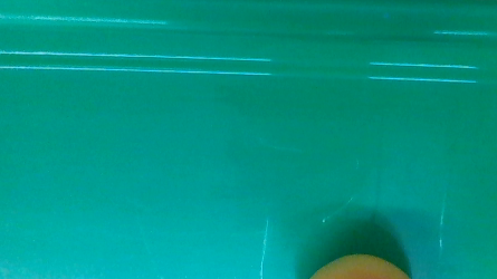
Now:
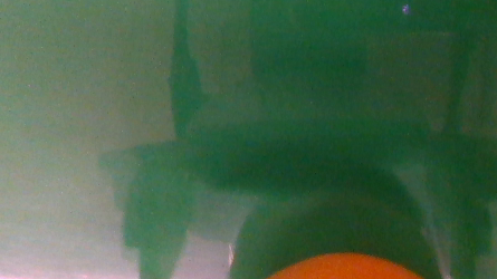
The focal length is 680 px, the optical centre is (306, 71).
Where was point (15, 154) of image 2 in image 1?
[194, 214]
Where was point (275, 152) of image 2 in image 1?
[323, 206]
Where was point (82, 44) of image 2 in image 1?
[225, 158]
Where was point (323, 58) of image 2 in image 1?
[344, 159]
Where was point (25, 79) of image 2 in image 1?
[198, 177]
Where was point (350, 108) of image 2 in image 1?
[359, 183]
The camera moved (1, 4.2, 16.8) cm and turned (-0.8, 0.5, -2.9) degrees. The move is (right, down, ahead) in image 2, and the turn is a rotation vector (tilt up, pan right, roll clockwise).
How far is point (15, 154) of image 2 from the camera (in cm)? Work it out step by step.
In image 1: (194, 214)
Lens distortion: small
Without the rotation = (194, 214) rotated by (0.8, -0.5, 2.9) degrees = (181, 198)
Shift in x = 181 - 15 = 166 px
Pixels from centre = 181 - 306 = -125 px
Depth = (focal length * move right - pixels from centre * move ahead) / shift = (680 * 1 - (-125) * 16.8) / 166 = (680 - (-2100)) / 166 = 2780 / 166 = 16.7 cm
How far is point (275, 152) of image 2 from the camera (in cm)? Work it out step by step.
In image 1: (323, 206)
Lens distortion: small
Without the rotation = (323, 206) rotated by (0.8, -0.5, 2.9) degrees = (310, 197)
Shift in y = 197 - 152 = 45 px
Pixels from centre = 197 - 71 = 126 px
Depth = (focal length * move down - pixels from centre * move ahead) / shift = (680 * 4.2 - 126 * 16.8) / 45 = (2856 - 2116.8) / 45 = 739.2 / 45 = 16.4 cm
